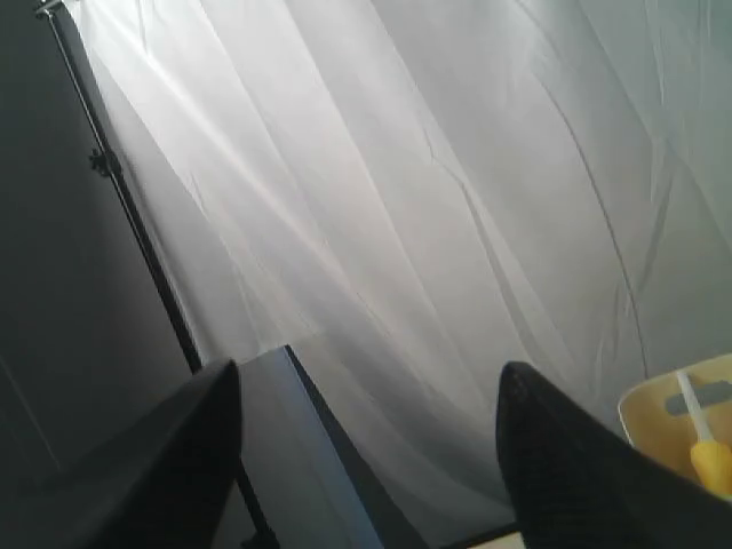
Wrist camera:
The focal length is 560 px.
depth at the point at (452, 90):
81.2 centimetres
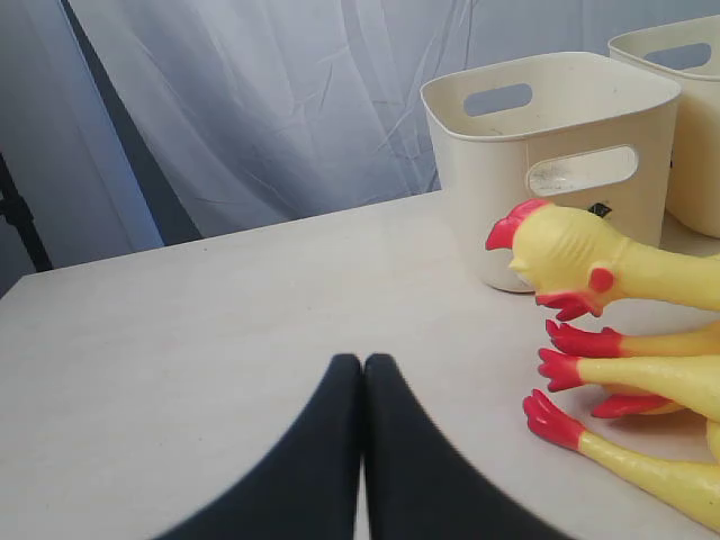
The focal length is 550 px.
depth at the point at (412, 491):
6.9 centimetres
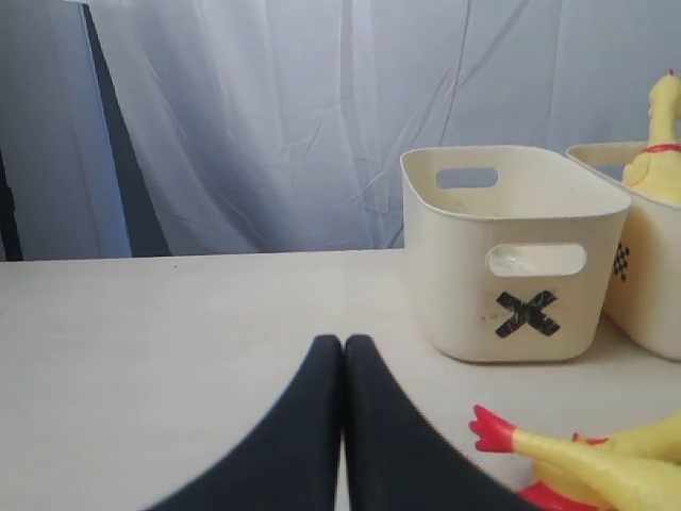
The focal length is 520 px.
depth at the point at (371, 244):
88.2 centimetres
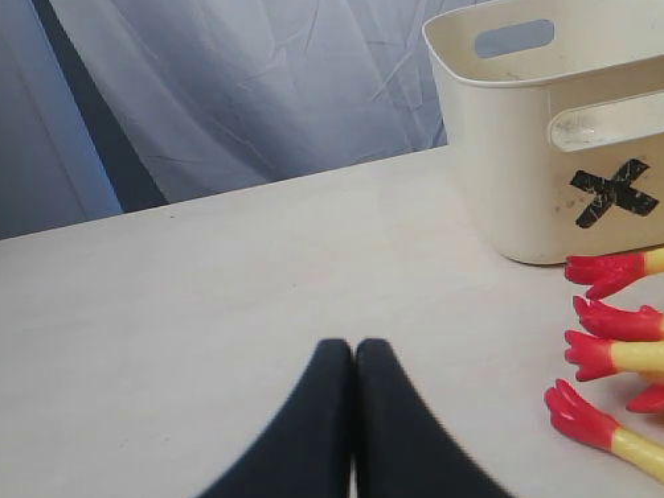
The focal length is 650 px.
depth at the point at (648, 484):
31.2 centimetres
